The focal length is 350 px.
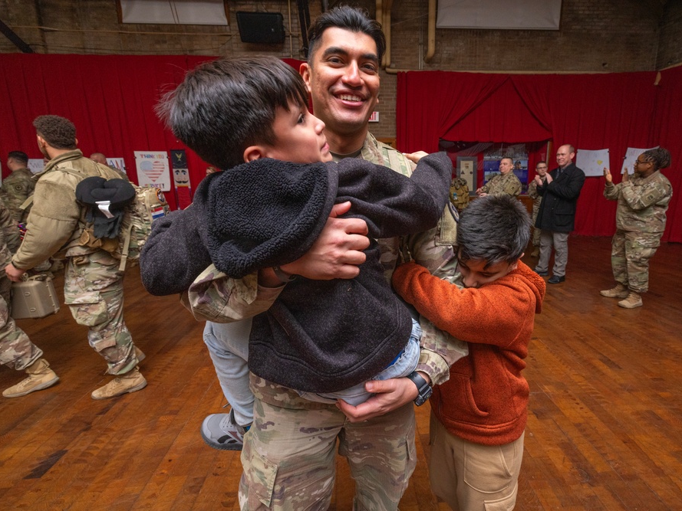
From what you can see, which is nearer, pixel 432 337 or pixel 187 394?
pixel 432 337

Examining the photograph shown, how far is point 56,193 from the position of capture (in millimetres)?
2102

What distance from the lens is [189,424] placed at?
2.17m

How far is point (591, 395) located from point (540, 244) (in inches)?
113

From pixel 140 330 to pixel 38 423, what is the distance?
4.33ft

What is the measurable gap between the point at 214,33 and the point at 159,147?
7.83 feet

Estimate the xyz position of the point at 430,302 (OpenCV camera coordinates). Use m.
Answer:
(0.22, 0.12, 0.85)

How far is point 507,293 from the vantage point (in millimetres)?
871

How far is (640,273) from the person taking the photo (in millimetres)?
3577

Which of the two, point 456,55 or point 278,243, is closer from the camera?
point 278,243

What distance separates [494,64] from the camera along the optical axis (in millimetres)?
6965

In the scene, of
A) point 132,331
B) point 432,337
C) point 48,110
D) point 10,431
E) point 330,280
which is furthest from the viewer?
point 48,110

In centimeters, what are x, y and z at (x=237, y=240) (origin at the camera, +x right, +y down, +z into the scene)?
(-18, -3, 64)

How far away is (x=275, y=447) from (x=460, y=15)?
8046mm

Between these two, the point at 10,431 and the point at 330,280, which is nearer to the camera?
the point at 330,280

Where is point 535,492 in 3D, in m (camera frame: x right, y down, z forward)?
(0.91, 1.10, 1.59)

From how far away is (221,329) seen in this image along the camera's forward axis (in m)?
0.97

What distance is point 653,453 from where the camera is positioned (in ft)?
5.78

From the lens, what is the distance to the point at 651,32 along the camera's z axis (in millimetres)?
6817

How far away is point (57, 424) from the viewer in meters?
2.23

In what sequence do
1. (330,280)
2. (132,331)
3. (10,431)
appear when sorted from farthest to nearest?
(132,331), (10,431), (330,280)

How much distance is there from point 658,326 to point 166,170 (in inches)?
303

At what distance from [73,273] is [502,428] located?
2572 millimetres
